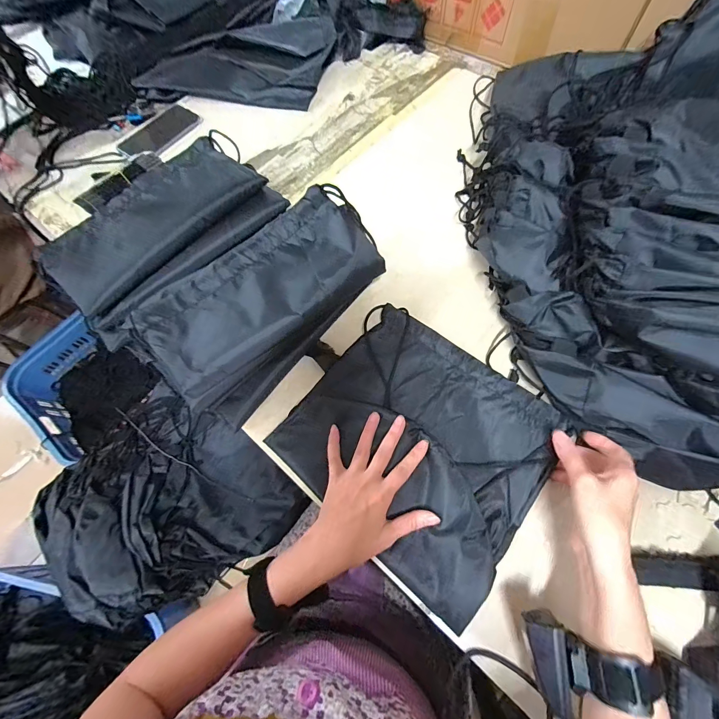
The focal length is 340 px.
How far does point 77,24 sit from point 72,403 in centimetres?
93.6

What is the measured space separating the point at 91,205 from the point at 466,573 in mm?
625

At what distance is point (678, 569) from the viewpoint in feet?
1.175

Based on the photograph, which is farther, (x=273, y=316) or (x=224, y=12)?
(x=224, y=12)

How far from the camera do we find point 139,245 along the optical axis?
410mm

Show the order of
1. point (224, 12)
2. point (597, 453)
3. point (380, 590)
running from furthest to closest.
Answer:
point (224, 12) → point (380, 590) → point (597, 453)

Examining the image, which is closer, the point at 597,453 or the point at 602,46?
the point at 597,453

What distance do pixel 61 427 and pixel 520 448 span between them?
1.146m

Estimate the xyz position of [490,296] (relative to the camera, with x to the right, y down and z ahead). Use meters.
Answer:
(0.187, -0.090, 0.487)

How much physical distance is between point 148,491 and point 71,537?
13.9cm

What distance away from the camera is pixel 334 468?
0.388 metres

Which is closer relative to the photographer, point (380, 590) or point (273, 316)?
point (273, 316)

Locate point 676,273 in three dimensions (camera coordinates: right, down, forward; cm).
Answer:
(29.5, -8.0, 31.7)

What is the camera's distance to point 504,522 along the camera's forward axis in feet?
1.235

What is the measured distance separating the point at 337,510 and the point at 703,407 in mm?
370

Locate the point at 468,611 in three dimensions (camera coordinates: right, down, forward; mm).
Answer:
(104, 242, 328)

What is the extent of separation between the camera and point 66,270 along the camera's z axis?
395mm

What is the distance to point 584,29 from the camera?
0.581 meters

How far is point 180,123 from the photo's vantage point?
0.640 m

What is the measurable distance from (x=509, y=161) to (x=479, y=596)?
51.3 cm

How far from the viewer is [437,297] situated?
19.38 inches

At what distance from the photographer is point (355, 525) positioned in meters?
0.341

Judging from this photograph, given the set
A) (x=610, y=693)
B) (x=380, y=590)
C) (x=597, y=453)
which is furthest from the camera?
(x=380, y=590)
